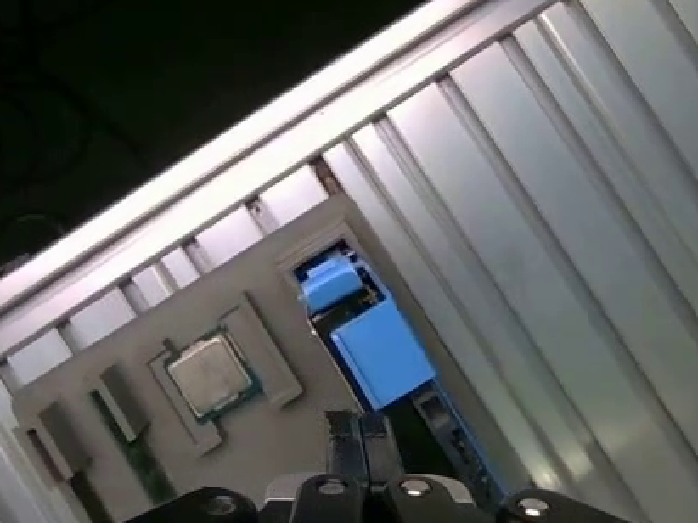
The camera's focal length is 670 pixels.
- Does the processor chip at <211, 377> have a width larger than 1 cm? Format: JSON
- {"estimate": true}
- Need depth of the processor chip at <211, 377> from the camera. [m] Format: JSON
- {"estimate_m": 0.331}
